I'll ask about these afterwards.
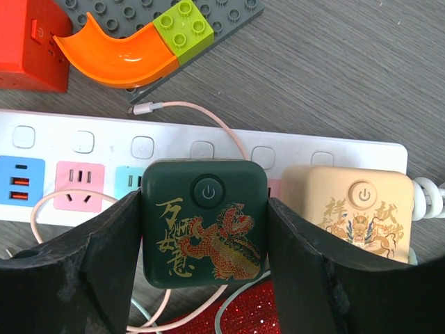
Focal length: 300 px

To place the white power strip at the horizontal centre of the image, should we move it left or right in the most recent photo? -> right
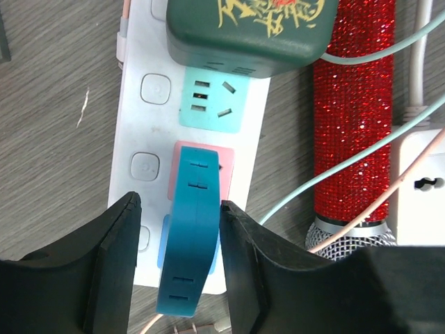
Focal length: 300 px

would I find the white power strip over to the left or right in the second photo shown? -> left
